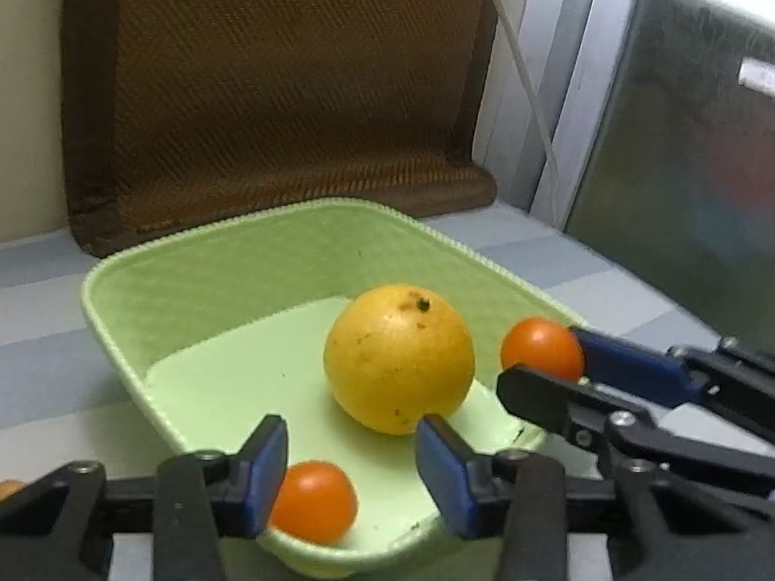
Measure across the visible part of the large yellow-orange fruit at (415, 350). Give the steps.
Actual size ~ 6.0 cm
Edges: (329, 387), (468, 328)
Size in the image = sqrt((468 - 329)**2 + (387 - 328)**2) = 151 px
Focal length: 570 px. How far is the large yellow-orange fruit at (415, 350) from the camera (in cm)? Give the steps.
Depth = focal length * actual size / size in the image = 570 * 6.0 / 151 = 22.6 cm
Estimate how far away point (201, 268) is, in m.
0.26
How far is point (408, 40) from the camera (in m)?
0.43
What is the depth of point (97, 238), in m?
0.34
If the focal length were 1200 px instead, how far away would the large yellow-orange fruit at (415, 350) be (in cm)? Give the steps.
Depth = focal length * actual size / size in the image = 1200 * 6.0 / 151 = 47.7 cm
